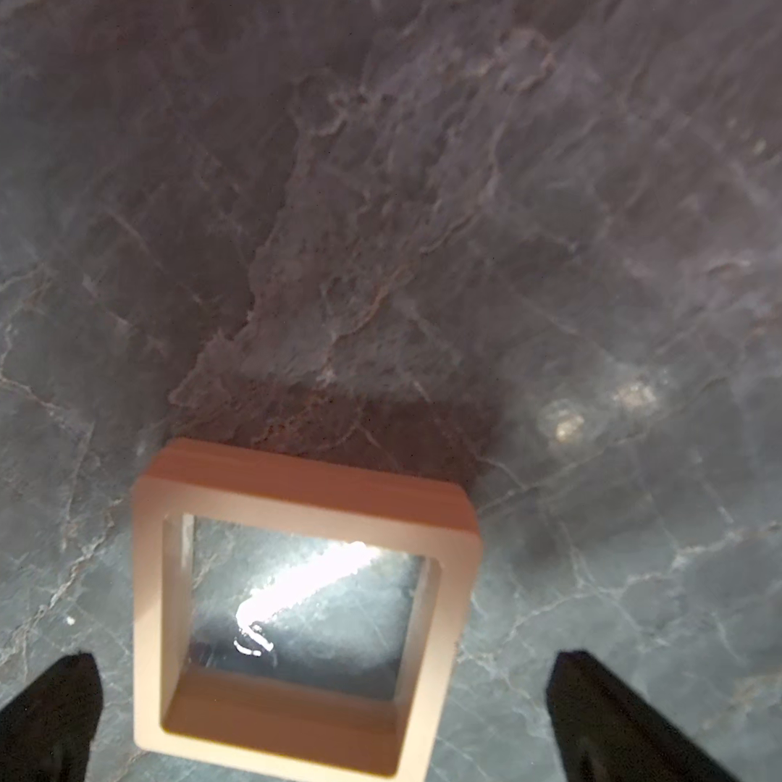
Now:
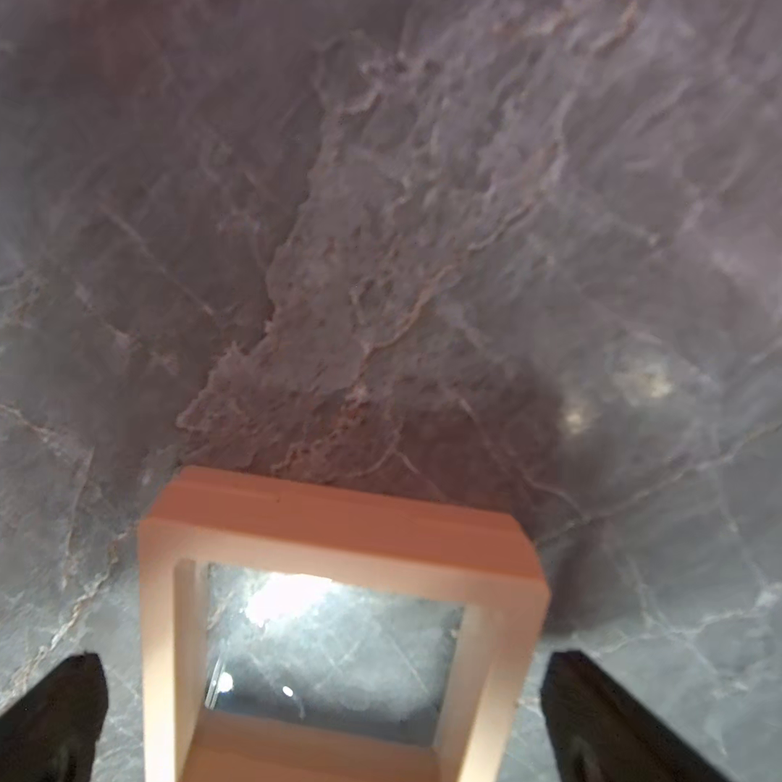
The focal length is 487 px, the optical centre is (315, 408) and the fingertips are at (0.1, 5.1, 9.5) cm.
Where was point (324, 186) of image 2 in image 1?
[298, 196]
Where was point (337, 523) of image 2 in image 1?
[305, 485]
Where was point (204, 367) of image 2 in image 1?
[193, 350]
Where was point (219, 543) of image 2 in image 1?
[202, 499]
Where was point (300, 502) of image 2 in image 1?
[275, 467]
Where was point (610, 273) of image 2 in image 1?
[538, 274]
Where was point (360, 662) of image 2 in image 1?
[328, 620]
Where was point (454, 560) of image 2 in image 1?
[407, 516]
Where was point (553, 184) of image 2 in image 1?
[489, 198]
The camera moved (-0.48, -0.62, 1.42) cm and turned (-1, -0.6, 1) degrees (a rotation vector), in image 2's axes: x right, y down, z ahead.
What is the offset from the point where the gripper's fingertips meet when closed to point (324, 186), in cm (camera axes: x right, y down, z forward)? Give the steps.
Match in image 1: (298, 196)
Lens distortion: small
With the camera's turn undone = (298, 196) rotated by (1, 0.6, -1) degrees = (299, 186)
Disparity in x = 299 − 324 = -25 px
Pixels from centre = 299 − 315 = -16 px
Depth = (focal length × move right − pixels from centre × move ahead) / disparity = (487 × (-0.48) − (-16) × 1.42) / (-25) = (-233.76 − (-22.72)) / (-25) = -211.04 / (-25) = 8.4 cm
Right of the camera ≈ 0.2 cm
Down from the camera ≈ -3.6 cm
From the fingertips = (right, down, depth) − fingertips = (0.2, -3.6, 8.4) − (0.1, 5.1, 9.5) = (0.1, -8.7, -1.1) cm
Would closing now pinch that exact spot? no
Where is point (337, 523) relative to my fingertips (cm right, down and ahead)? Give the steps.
Match in image 1: (305, 485)
Lens distortion: small
With the camera's turn undone = (305, 485) rotated by (1, 0.6, -1) degrees = (311, 476)
Disparity in y = 476 − 523 = -47 px
Pixels from centre = 476 − 408 = 68 px
Depth = (focal length × move down − pixels from centre × move ahead) / disparity = (487 × (-0.62) − 68 × 1.42) / (-47) = (-301.94 − 96.56) / (-47) = -398.5 / (-47) = 8.5 cm
Right of the camera = (x − centre x) × depth / focal length = (337 − 315) × 8.5 / 487 = 0.4 cm
Down from the camera = (y − centre y) × depth / focal length = (523 − 408) × 8.5 / 487 = 2.0 cm
From the fingertips = (right, down, depth) − fingertips = (0.4, 2.0, 8.5) − (0.1, 5.1, 9.5) = (0.3, -3.1, -1.0) cm
Would closing now pinch that exact spot? no
